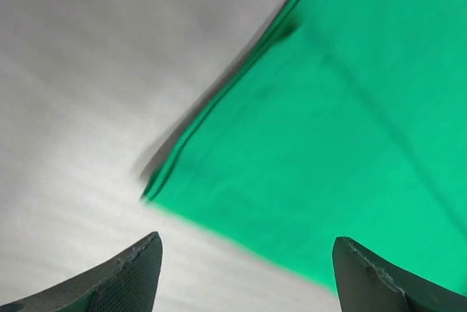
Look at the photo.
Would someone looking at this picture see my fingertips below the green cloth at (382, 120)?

yes

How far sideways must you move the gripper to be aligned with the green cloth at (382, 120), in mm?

95 millimeters to the right

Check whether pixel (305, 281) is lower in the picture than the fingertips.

yes

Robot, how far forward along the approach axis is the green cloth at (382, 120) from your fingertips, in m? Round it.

around 0.13 meters

